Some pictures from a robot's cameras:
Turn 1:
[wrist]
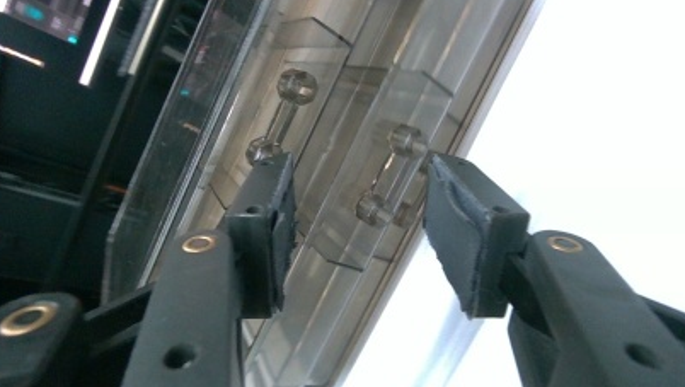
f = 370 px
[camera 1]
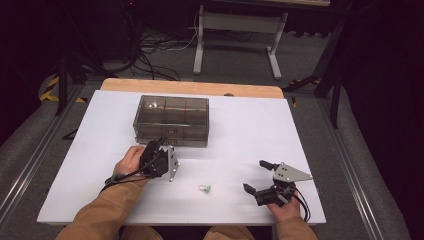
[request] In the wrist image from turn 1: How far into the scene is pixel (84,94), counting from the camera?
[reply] 47.7 inches
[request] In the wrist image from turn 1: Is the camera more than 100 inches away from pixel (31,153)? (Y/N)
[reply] N
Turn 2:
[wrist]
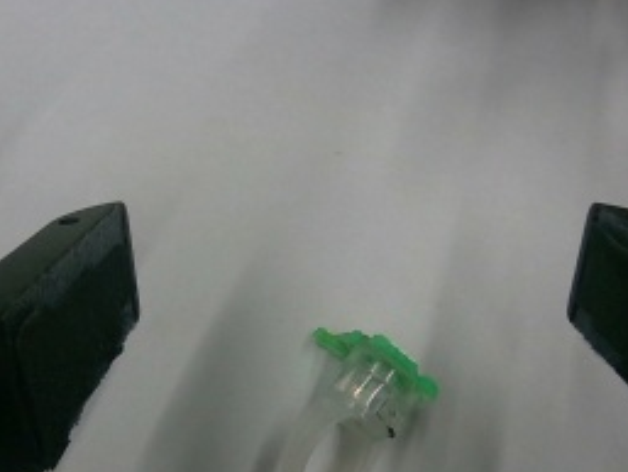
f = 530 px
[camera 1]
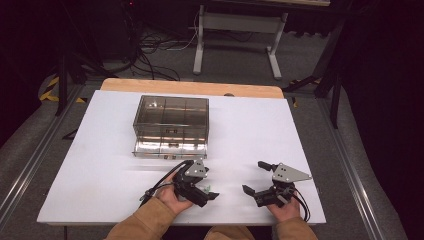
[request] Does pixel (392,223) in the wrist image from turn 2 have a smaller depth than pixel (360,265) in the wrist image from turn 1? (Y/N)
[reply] Y
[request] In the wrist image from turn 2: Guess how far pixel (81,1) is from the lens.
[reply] 7.1 inches
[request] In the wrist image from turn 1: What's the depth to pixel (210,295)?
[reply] 2.3 inches
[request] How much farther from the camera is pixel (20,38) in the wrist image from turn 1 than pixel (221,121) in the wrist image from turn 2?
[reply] 36.9 inches
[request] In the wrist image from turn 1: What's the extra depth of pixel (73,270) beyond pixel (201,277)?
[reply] 44.1 inches
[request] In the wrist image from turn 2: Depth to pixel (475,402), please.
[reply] 4.6 inches
